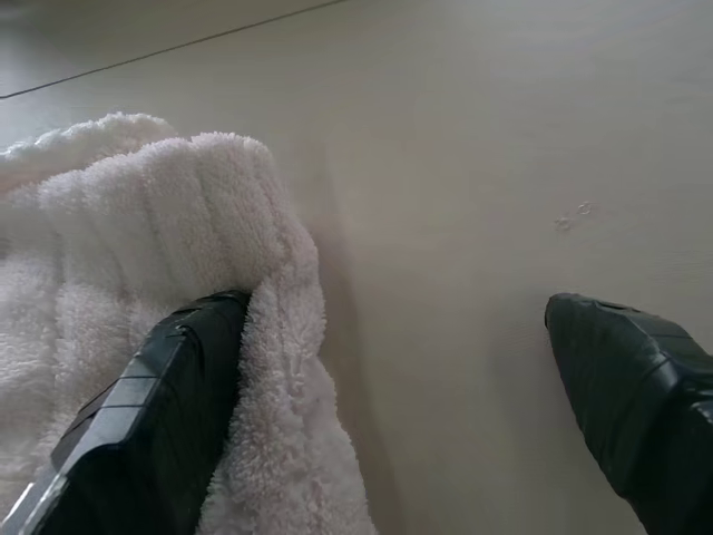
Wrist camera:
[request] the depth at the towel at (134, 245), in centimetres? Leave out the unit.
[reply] 9.8
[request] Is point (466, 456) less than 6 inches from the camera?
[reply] yes
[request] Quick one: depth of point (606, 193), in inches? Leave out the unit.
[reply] 4.5
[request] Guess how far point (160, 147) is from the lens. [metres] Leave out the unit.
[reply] 0.094
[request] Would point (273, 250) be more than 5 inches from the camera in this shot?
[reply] no
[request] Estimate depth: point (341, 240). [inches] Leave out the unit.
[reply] 4.9
